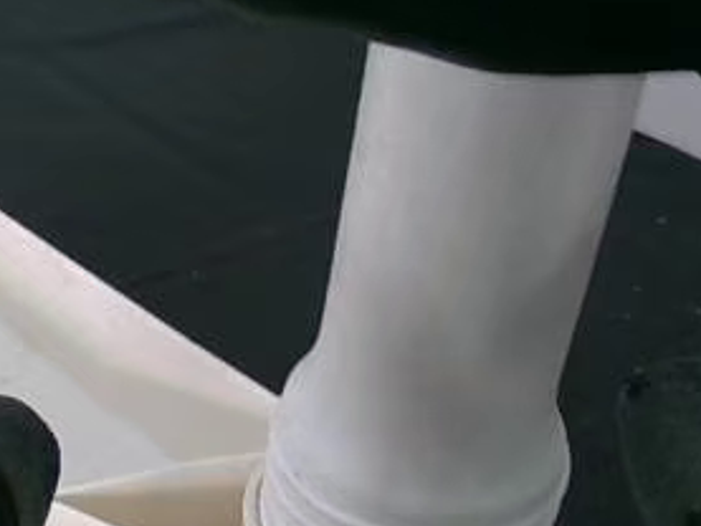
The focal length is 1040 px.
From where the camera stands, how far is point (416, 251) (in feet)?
0.43

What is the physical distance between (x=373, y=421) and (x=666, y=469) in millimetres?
62

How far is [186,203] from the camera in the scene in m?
0.34

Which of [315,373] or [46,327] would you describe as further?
[46,327]

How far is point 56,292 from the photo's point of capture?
249 millimetres

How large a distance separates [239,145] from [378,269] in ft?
0.84

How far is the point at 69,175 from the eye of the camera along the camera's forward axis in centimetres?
34.3

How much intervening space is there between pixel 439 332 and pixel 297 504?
0.04m

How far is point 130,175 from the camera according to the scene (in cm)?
35.0

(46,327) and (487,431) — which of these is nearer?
(487,431)

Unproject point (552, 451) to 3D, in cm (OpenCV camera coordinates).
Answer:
(3.0, 2.8, 15.6)

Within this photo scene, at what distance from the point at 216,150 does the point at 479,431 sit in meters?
0.25

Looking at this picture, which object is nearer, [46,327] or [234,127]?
[46,327]

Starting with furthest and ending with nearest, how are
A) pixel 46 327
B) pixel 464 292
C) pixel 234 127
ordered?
pixel 234 127
pixel 46 327
pixel 464 292

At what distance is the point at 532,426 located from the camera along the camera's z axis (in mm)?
149

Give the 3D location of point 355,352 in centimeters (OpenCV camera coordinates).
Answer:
(0.1, 1.3, 14.6)

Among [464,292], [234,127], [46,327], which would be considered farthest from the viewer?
[234,127]

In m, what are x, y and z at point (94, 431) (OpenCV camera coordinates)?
(-0.058, 0.039, 0.231)

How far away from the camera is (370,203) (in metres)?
0.14

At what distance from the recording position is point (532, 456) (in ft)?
0.50

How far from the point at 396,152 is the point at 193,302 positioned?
16.1 centimetres

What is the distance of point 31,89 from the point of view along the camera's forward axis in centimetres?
40.5
